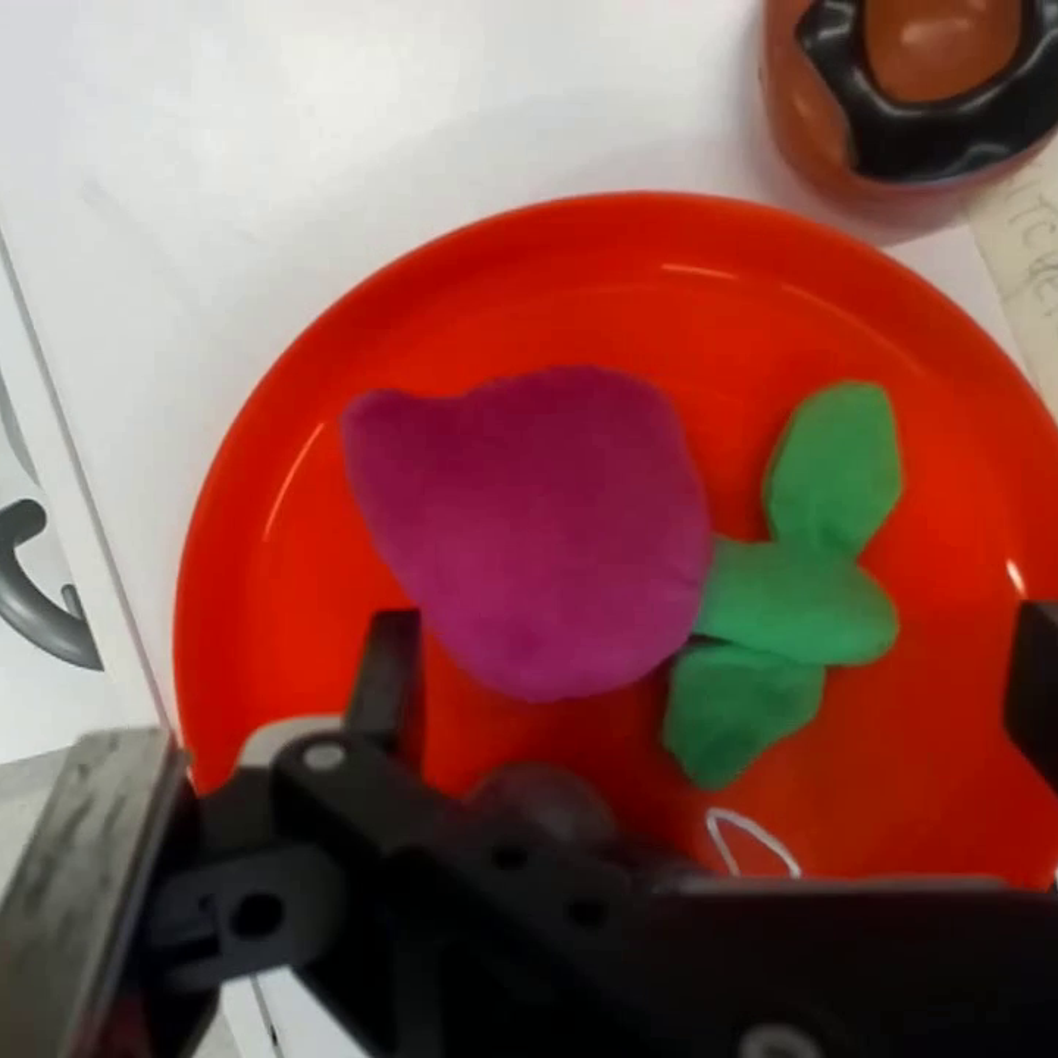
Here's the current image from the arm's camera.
[request] Which of these is closer to the viewer: the red plate or the purple plush toy?
[reply] the purple plush toy
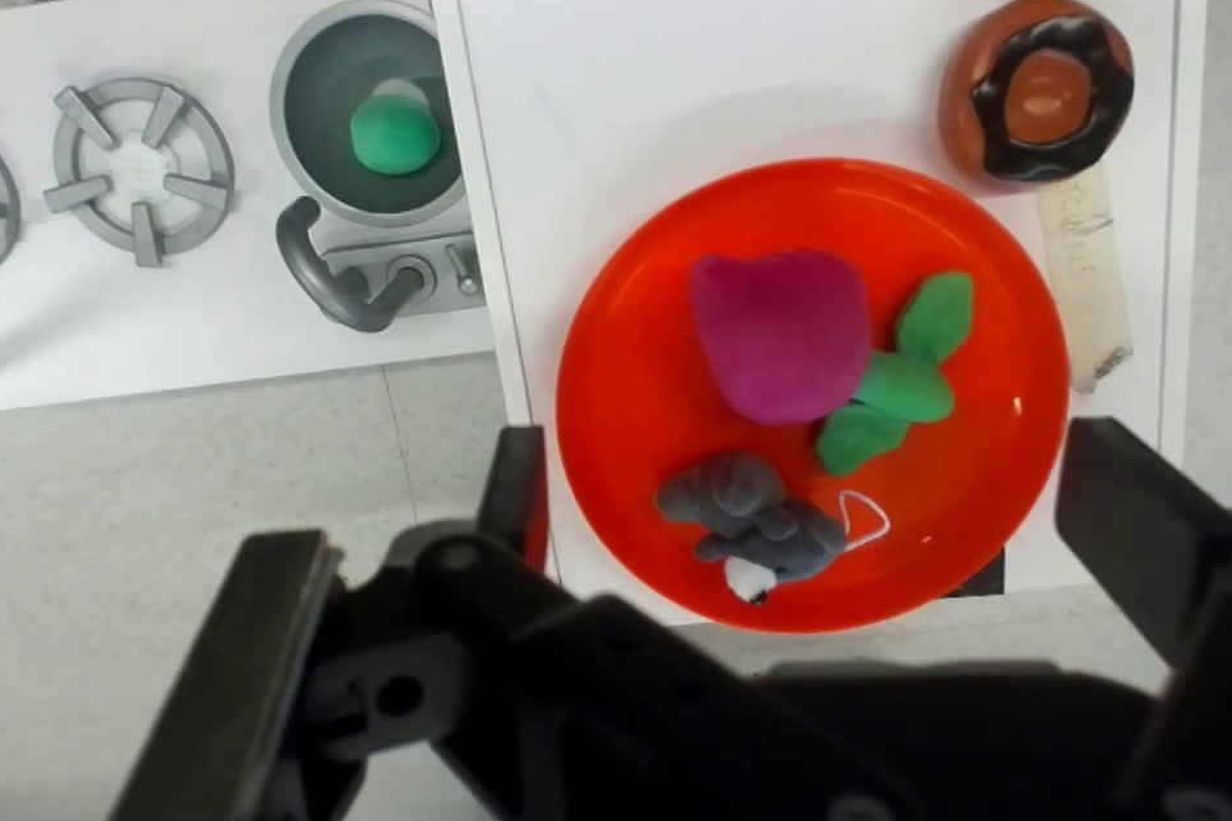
[request] Which of these is closer to the viewer: the red plate at <645, 418> or the purple plush toy?
[reply] the purple plush toy
